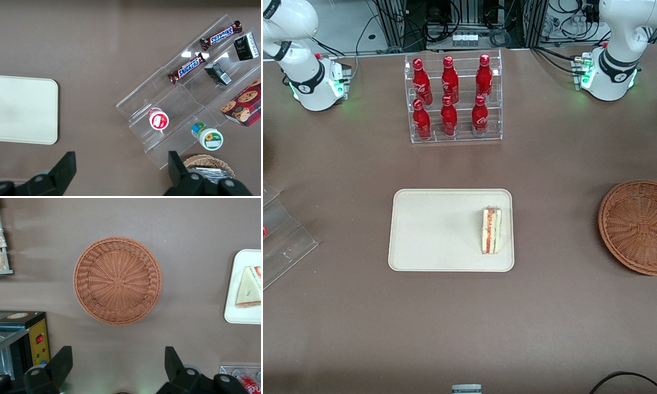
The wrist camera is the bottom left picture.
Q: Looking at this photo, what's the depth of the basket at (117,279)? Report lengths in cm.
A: Estimated at 56.0cm.
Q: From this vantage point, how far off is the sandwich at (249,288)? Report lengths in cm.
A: Approximately 52.5cm.
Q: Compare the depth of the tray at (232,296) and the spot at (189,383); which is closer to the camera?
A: The spot at (189,383) is nearer the lens.
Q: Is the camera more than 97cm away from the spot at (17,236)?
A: No
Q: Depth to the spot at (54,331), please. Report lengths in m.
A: 0.624m from the camera.
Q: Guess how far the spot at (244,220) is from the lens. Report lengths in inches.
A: Maybe 20.5in.
